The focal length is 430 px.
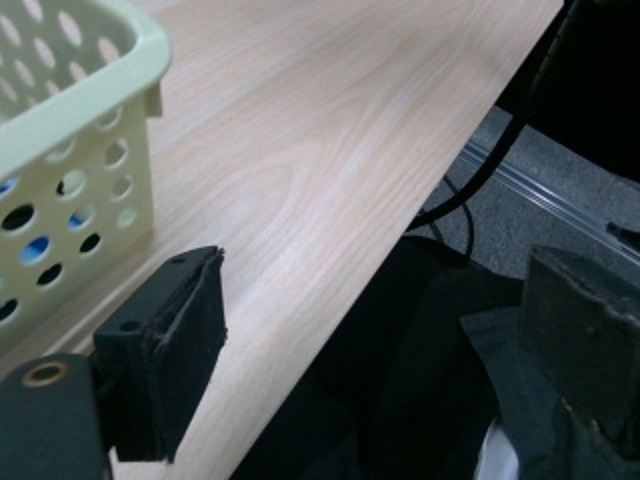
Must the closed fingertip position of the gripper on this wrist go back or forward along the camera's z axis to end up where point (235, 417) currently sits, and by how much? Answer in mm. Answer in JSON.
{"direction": "forward", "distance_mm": 29}

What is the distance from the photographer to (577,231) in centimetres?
111.9

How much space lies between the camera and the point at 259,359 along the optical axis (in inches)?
6.03

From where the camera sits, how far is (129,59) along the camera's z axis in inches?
4.03

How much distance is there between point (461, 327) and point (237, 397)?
7.42 inches

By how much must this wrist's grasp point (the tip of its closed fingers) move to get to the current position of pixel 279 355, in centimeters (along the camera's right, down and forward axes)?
(-2.9, 3.5, 4.4)

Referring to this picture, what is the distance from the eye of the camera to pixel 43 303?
13.7cm

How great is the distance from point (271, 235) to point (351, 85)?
0.122 meters

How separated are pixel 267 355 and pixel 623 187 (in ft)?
4.801

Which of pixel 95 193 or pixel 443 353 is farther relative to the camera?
pixel 443 353

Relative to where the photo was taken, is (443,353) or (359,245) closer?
(359,245)

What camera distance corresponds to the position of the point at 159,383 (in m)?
0.067

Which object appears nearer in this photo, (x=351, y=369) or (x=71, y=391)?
(x=71, y=391)

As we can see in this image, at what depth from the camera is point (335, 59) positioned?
0.269m

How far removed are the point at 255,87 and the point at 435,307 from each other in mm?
184

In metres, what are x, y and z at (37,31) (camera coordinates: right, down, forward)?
(-0.086, -0.064, 0.134)

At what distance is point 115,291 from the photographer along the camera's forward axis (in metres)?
0.155

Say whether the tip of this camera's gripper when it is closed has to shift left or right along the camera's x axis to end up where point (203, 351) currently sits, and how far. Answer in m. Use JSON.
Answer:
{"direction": "left", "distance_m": 0.038}

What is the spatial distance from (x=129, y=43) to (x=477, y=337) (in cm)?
24.9

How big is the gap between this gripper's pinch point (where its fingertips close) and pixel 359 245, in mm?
79

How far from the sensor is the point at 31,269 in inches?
4.81

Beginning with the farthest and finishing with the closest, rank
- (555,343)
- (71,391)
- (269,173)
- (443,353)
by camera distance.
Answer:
(443,353), (269,173), (555,343), (71,391)

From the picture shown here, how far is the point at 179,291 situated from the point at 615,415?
0.248 ft

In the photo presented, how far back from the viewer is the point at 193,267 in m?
0.086

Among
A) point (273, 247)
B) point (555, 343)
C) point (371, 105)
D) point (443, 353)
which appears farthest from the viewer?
point (443, 353)

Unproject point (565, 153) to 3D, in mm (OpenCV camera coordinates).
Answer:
(751, -267, 1291)

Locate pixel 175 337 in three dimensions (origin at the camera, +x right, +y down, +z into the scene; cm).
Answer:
(-2.4, 1.6, 7.2)
